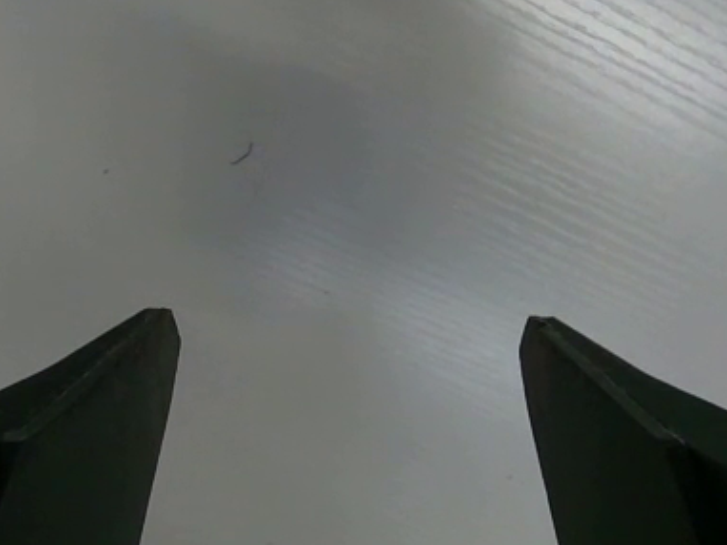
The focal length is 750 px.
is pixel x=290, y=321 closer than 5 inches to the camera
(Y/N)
N
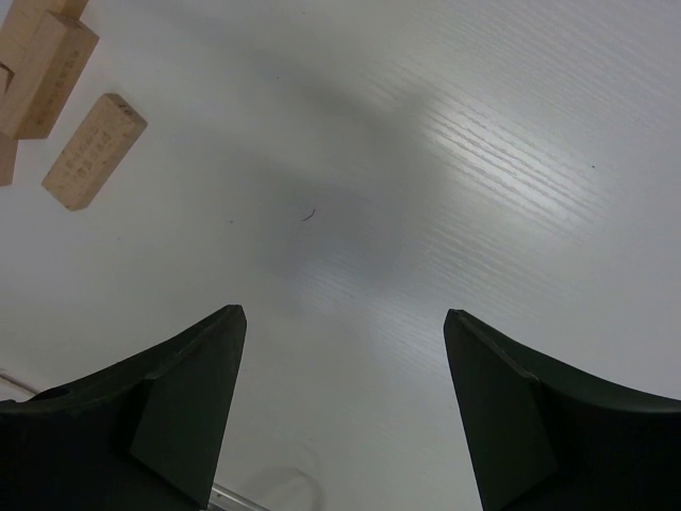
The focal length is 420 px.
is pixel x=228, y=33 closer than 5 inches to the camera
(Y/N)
N
